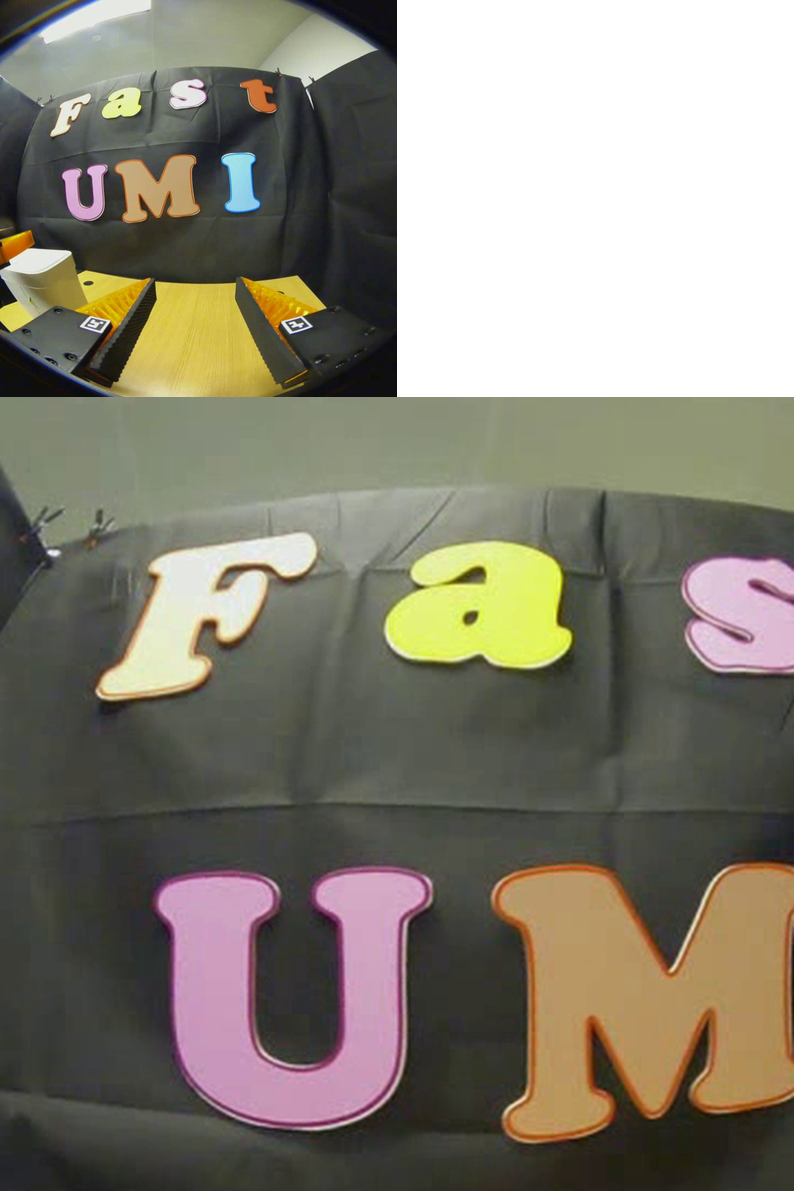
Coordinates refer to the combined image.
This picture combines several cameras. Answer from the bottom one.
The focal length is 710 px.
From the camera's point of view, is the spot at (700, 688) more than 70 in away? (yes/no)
no
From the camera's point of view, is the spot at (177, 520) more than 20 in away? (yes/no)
yes
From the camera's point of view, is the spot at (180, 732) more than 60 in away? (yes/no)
no
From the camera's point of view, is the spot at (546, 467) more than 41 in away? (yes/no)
yes
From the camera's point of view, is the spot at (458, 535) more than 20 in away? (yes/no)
yes
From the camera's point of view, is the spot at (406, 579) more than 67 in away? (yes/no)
no
